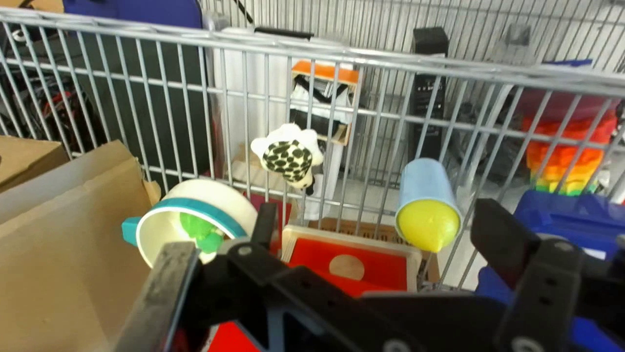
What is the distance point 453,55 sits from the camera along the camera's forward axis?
859 millimetres

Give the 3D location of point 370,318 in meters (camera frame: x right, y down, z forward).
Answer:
(0.013, 0.030, 0.077)

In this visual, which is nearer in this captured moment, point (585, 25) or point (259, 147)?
point (259, 147)

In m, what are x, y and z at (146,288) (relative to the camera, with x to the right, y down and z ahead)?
(-0.044, 0.030, 0.097)

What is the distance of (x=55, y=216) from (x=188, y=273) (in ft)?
1.038

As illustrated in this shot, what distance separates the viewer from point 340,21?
895mm

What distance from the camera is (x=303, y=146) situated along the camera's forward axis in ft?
0.984

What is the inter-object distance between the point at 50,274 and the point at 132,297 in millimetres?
108

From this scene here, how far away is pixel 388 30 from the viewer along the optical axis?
87.7cm

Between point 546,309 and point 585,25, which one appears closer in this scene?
point 546,309

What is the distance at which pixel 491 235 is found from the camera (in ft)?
0.475

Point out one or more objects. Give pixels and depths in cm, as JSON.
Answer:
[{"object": "spotted toy", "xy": [287, 156], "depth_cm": 30.1}, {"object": "yellow-topped cup", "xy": [430, 195], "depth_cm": 26.0}]

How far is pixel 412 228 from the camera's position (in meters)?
0.262

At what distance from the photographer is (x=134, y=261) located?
42.5 centimetres

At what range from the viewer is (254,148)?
31.0cm

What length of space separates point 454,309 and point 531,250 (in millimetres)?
52

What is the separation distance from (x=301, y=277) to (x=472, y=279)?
37.4cm

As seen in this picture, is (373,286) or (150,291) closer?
(150,291)
